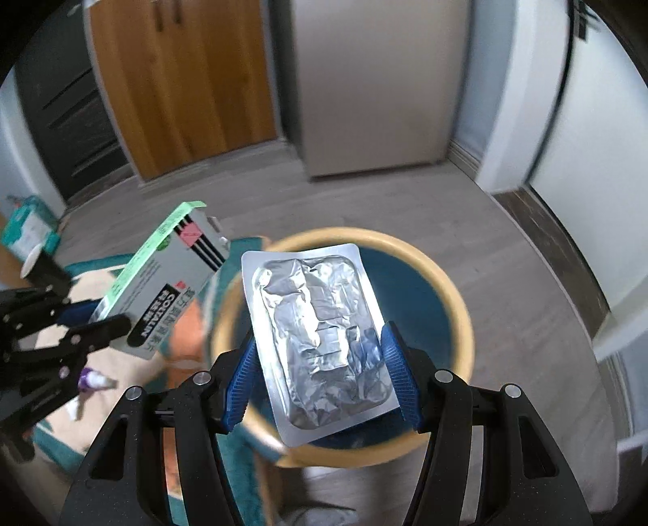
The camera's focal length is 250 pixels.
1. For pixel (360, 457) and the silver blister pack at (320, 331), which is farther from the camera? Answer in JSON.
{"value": "pixel (360, 457)"}
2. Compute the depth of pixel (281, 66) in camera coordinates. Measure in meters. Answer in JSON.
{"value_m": 0.639}
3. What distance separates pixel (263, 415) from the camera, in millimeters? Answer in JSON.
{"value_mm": 188}
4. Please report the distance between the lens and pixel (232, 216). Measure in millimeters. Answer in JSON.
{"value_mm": 733}
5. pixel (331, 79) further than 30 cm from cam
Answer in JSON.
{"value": true}
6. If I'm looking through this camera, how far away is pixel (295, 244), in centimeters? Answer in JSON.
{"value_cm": 29.6}
